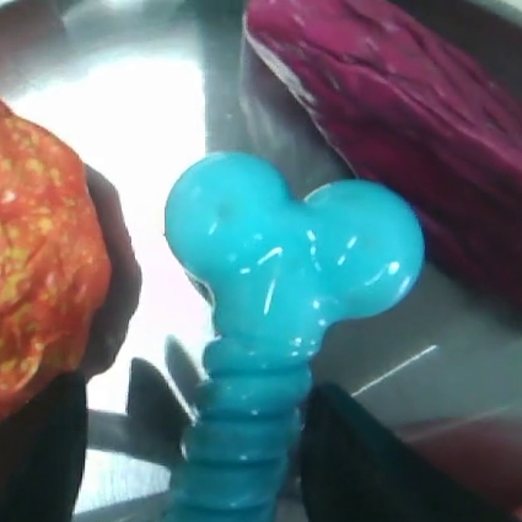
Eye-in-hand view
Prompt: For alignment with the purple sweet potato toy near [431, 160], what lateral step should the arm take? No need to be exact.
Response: 5 centimetres right

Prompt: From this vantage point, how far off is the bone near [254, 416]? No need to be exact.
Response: Roughly 13 centimetres

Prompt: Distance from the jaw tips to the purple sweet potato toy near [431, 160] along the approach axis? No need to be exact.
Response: Roughly 3 centimetres

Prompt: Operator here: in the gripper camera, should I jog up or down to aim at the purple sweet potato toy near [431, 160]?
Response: Up

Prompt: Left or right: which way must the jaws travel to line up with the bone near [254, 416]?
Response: Right

